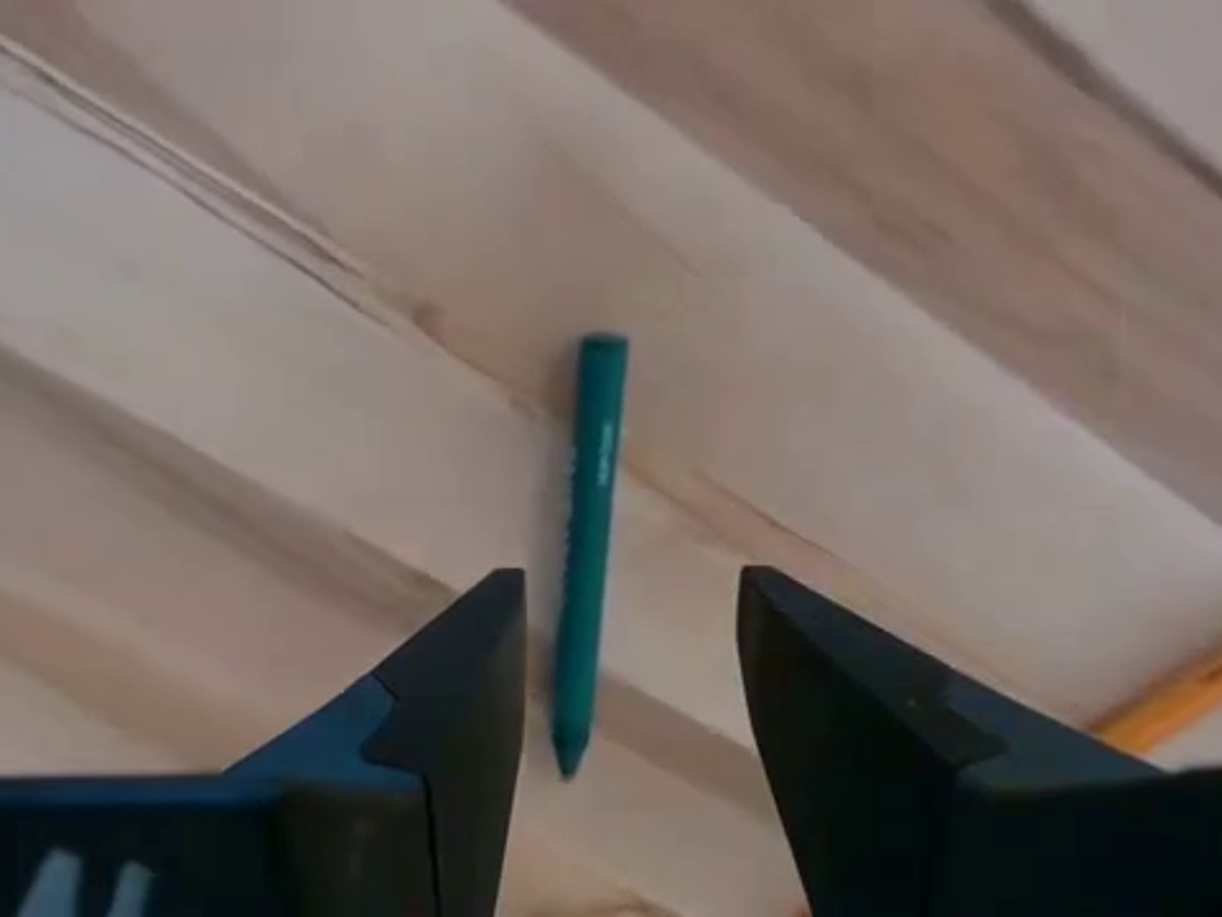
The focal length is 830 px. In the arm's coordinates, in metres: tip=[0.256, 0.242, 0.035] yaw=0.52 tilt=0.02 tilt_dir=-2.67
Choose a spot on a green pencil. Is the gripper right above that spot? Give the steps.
Green pencil: pixel (589, 546)
Spot straight below the gripper: (627, 485)
Gap right in the image: about -0.006 m
Gap up in the image: about -0.010 m
Image right, in the arm's axes = (cos(yaw), sin(yaw)) = (cos(0.52), sin(0.52)) = (0.868, 0.497)
Image up, in the arm's axes = (-sin(yaw), cos(yaw)) = (-0.497, 0.868)
Move = gap right * image right + gap up * image up = -0.006 * (0.868, 0.497) + (-0.010) * (-0.497, 0.868) = (0.000, -0.012) m
Goal = tip + move = (0.256, 0.242) + (0.000, -0.012) = (0.256, 0.230) m
Length of the move = sqrt(0.000^2 + (-0.012)^2) = 0.012 m
Lined up (within 0.02 m)? 0.012 < 0.02, so yes
